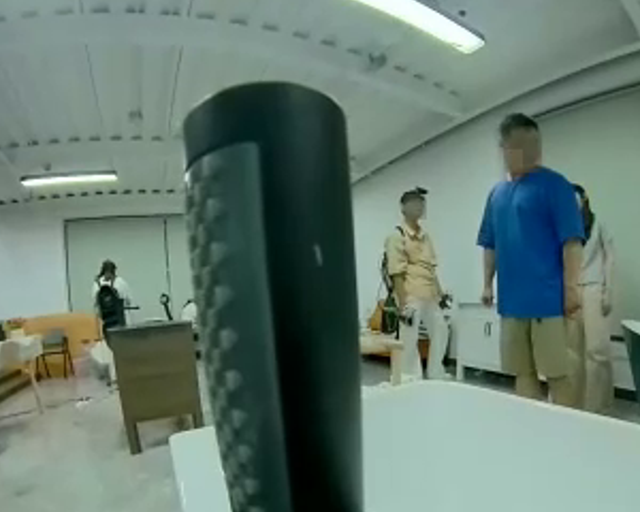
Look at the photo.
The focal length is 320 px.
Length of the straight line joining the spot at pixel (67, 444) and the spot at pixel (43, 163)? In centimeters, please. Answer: 336.4 centimeters
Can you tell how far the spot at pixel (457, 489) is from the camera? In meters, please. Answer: 0.620 meters
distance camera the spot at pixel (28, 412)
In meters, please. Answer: 2.185 meters
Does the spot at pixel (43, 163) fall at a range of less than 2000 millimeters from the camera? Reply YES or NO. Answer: NO
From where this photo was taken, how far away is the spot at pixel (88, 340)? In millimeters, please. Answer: 4308 millimeters
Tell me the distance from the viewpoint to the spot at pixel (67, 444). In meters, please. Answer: 1.549 meters
